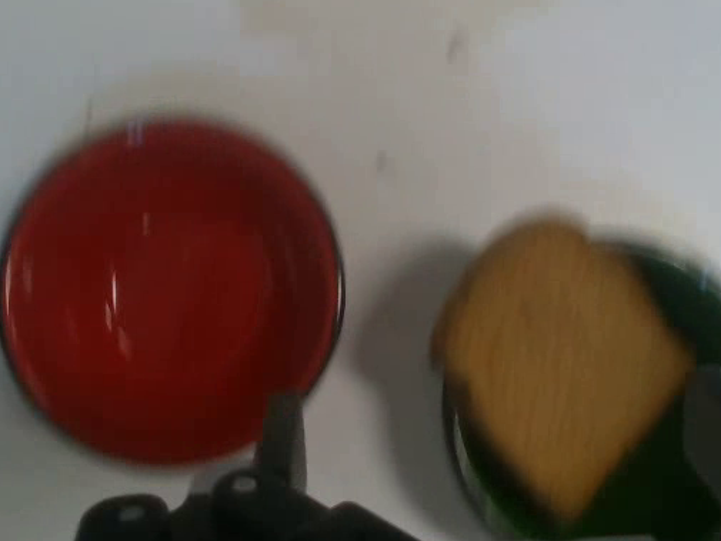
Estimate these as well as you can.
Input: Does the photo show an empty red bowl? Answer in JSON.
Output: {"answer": true}
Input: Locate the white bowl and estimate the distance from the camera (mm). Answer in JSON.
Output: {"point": null, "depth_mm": null}
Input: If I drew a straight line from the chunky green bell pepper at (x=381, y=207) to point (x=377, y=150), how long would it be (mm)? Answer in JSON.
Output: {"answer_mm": null}
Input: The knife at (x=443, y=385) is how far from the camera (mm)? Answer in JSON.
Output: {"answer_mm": null}
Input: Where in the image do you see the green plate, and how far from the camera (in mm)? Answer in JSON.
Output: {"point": [718, 330], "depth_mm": 423}
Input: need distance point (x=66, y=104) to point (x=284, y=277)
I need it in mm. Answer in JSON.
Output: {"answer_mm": 147}
